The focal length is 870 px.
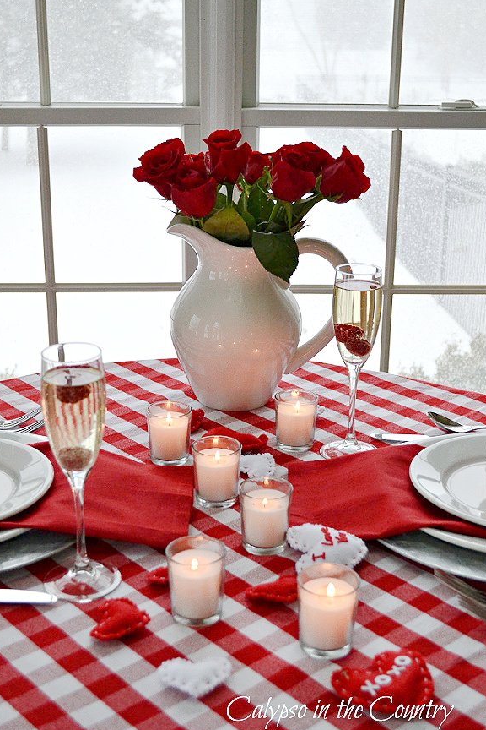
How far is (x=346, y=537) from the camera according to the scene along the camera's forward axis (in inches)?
36.7

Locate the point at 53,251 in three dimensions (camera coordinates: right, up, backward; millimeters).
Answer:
(-516, 309, -2362)

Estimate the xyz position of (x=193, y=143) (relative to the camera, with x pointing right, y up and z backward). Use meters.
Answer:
(-0.13, 0.58, -2.26)

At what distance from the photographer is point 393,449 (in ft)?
3.73

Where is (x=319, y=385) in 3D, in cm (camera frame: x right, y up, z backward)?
(13, -4, -149)

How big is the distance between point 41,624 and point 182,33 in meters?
1.79

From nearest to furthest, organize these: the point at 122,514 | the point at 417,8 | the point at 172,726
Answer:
the point at 172,726
the point at 122,514
the point at 417,8

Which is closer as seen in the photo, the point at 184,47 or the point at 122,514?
the point at 122,514

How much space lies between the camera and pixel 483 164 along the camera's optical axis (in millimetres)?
2353

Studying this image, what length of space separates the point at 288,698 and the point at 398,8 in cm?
194

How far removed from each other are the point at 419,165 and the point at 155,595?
1.75 m

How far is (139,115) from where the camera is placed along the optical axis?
2246 millimetres

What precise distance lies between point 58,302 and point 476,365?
122 centimetres

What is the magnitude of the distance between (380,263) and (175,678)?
1.85 metres

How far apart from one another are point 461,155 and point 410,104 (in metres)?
0.19

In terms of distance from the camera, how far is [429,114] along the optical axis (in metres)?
2.27

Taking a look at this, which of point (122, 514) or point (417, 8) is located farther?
point (417, 8)

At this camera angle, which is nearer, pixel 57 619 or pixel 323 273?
pixel 57 619

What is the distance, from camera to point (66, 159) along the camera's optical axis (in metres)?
2.30

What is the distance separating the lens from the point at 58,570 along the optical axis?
92cm

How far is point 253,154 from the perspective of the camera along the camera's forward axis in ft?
4.10

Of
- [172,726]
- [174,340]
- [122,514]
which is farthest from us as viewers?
[174,340]

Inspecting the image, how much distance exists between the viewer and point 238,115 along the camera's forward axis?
7.32ft
